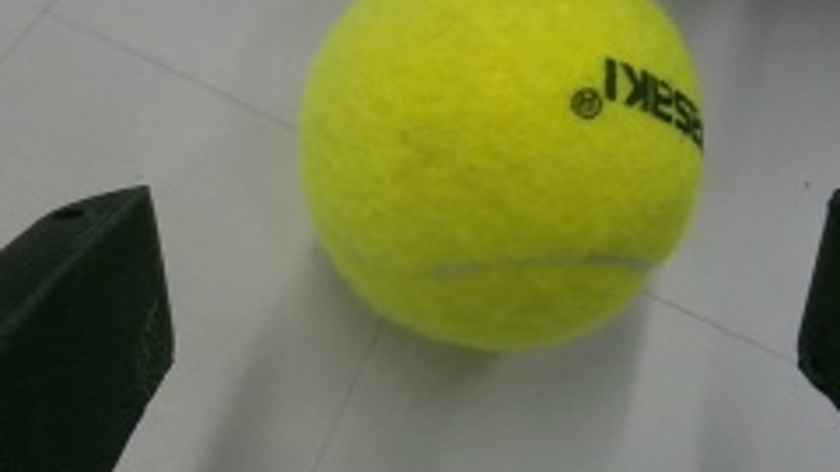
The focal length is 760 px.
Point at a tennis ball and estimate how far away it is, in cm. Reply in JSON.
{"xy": [502, 134], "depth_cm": 9.9}
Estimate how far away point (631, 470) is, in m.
0.149
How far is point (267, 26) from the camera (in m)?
0.172
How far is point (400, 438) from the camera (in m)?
0.142
